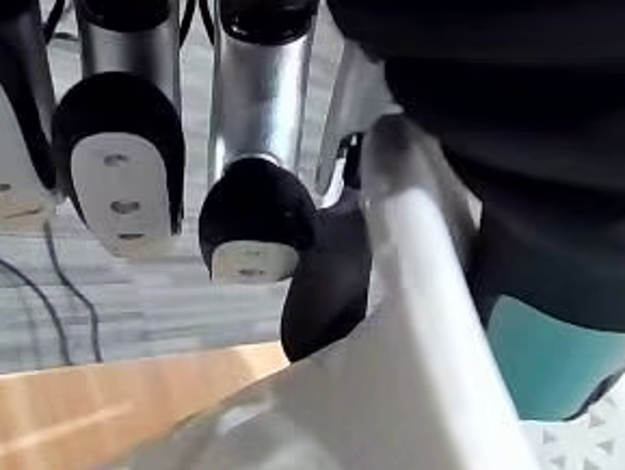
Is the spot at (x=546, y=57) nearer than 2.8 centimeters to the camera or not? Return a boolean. False
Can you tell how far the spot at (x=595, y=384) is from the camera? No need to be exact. Roughly 8 centimeters.
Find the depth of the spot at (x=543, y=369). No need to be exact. 8 centimeters or so.
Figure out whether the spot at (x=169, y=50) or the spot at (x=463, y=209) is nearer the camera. The spot at (x=463, y=209) is nearer.
